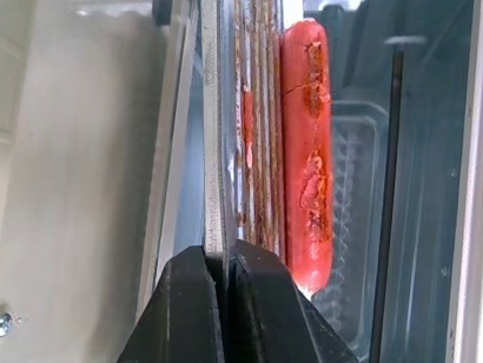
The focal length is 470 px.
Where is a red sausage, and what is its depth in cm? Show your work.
Location: (305, 83)
Edges: (303, 20), (311, 294)
Span in pixels = sqrt((311 - 303)^2 + (294 - 20)^2) = 274 px
Real span: about 8.6 cm
Distance = focal length * real span / span in pixels = 470 * 8.6 / 274 = 14.8 cm
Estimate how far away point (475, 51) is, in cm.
23.1
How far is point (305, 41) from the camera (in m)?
0.144
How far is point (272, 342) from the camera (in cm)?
6.3
